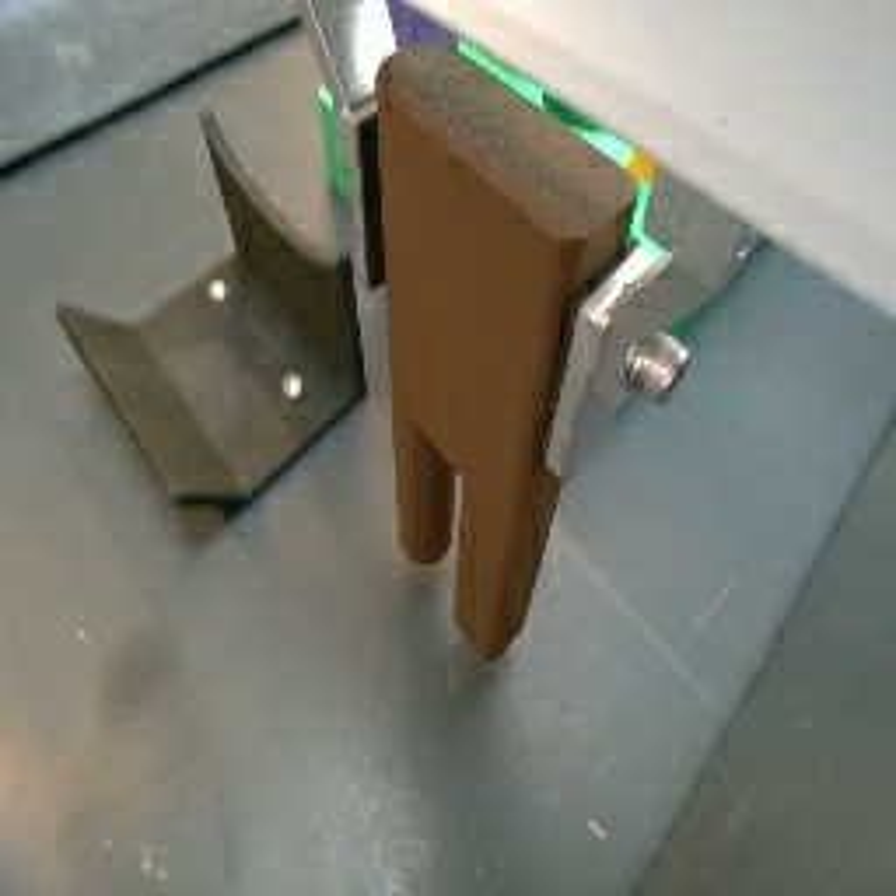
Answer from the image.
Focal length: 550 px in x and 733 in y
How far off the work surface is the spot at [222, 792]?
Roughly 0.0 centimetres

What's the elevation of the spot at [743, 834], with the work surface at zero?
Roughly 2.6 centimetres

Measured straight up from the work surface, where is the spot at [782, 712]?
Roughly 2.1 centimetres

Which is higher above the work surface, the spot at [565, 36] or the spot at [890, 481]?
The spot at [565, 36]

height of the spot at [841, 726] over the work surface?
Roughly 3.5 centimetres

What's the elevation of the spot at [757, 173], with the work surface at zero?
Roughly 19.9 centimetres

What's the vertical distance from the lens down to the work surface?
Roughly 23.8 centimetres

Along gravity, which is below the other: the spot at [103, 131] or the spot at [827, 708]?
The spot at [103, 131]

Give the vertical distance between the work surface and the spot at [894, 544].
Roughly 2.7 centimetres

